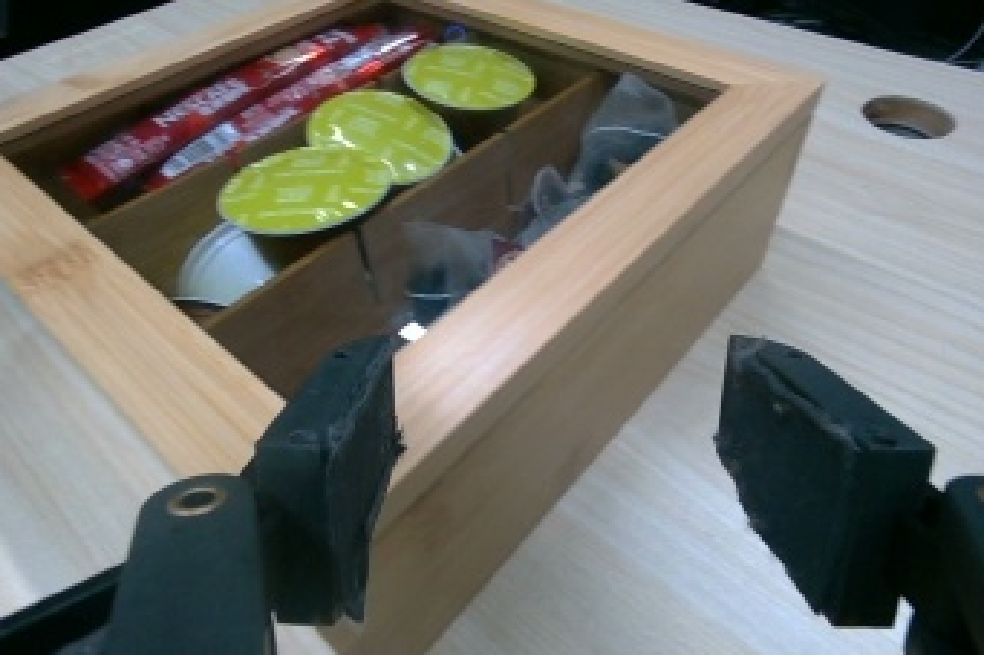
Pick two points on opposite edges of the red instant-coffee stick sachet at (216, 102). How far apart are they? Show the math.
True span ≈ 14.2 cm
Edges: (72, 186), (349, 26)
Span in the image = √((349 - 72)² + (186 - 26)²) = 320 px
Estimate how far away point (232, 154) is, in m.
0.224
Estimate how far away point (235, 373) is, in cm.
13.6
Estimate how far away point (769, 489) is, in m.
0.084
